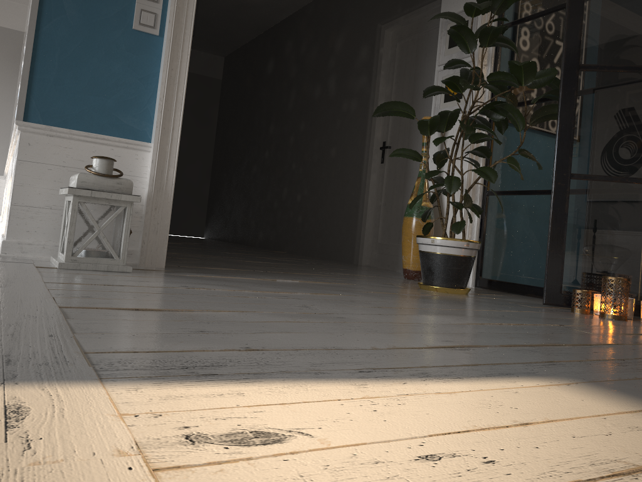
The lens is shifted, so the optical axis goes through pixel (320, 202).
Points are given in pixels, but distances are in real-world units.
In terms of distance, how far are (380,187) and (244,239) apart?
2907 mm

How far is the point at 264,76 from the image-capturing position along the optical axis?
7.59 meters

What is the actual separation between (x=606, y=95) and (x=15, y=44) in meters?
7.67

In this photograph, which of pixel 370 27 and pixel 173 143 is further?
pixel 370 27

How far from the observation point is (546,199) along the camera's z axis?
3347 millimetres

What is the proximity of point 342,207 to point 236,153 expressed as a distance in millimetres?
3164

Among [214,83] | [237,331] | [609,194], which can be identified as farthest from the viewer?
[214,83]

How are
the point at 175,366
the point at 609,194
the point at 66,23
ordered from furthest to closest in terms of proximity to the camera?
the point at 609,194 → the point at 66,23 → the point at 175,366

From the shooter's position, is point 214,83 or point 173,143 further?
point 214,83

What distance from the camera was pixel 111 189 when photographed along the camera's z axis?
231 centimetres

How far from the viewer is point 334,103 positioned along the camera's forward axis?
231 inches

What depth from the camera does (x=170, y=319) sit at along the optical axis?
136 centimetres

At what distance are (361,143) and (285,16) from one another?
2.72 m

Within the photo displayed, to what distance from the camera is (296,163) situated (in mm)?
6469

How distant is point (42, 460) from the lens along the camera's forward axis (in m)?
0.52

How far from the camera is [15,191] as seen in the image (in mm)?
2413

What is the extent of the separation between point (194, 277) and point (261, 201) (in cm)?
482

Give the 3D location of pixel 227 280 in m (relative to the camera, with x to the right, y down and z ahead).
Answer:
(-0.41, 0.34, 2.44)

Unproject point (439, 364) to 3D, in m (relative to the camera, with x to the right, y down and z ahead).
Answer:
(0.24, 0.33, 1.14)

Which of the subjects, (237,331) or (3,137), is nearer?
(237,331)

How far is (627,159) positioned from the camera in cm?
271

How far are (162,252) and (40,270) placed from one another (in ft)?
2.22

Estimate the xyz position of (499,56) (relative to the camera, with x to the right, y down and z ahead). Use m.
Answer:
(1.23, -1.00, 3.80)
